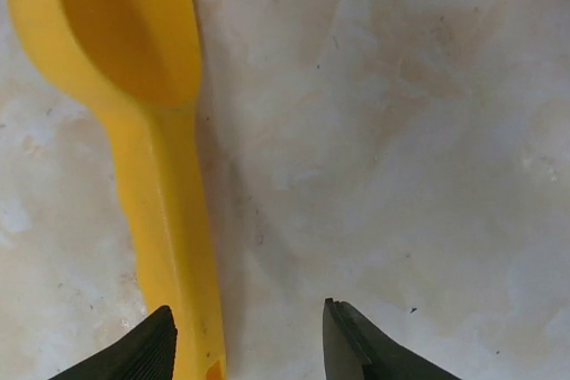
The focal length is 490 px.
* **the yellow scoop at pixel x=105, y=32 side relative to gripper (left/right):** left
